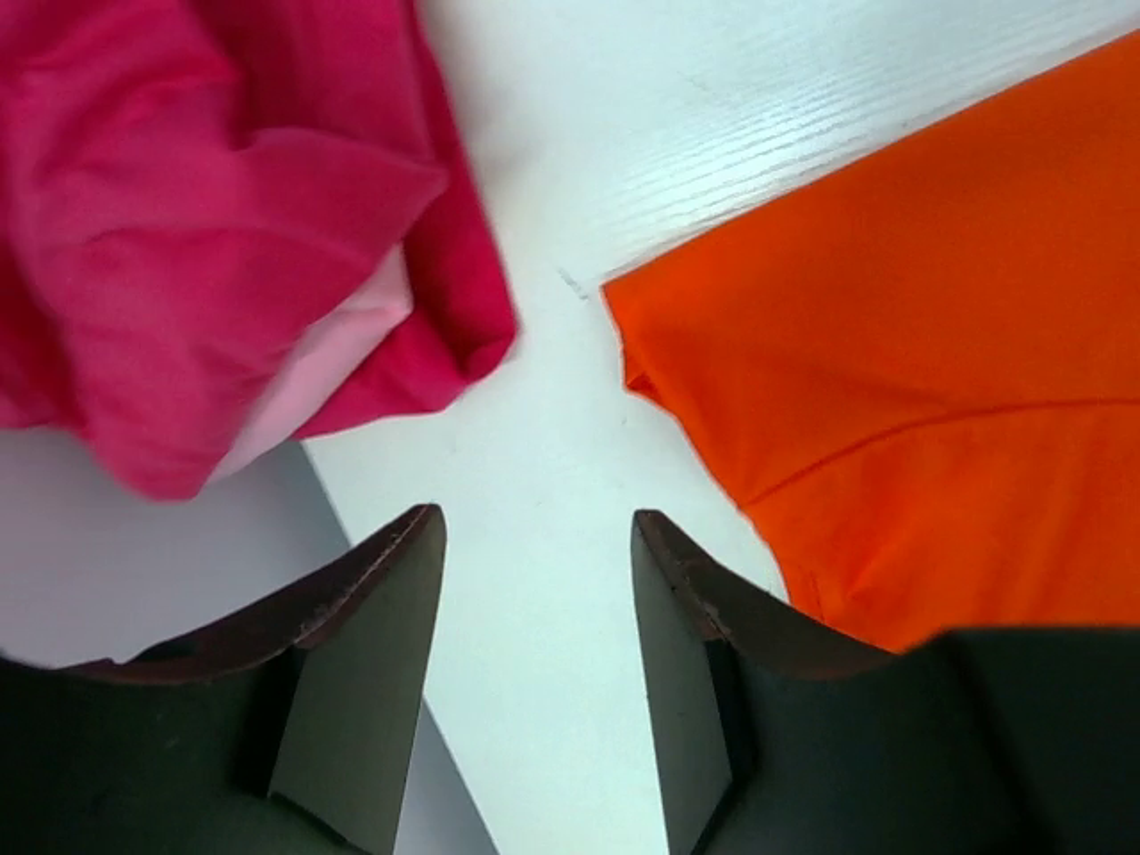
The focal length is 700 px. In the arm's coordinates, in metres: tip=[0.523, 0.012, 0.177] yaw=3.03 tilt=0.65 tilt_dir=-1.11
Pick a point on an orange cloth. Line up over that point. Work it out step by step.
Orange cloth: pixel (893, 355)
Where the gripper would land: (683, 374)
Gap right in the image ~ 0.071 m
Gap up in the image ~ 0.014 m
Image right, in the arm's axes = (cos(yaw), sin(yaw)) = (cos(3.03), sin(3.03)) = (-0.994, 0.111)
Image up, in the arm's axes = (-sin(yaw), cos(yaw)) = (-0.111, -0.994)
Move = gap right * image right + gap up * image up = 0.071 * (-0.994, 0.111) + 0.014 * (-0.111, -0.994) = (-0.072, -0.006) m
Target = tip + move = (0.523, 0.012) + (-0.072, -0.006) = (0.451, 0.006) m
Distance to move = sqrt((-0.072)**2 + (-0.006)**2) = 0.072 m
Lined up to begin with (within 0.02 m)? 0.072 >= 0.02, so no
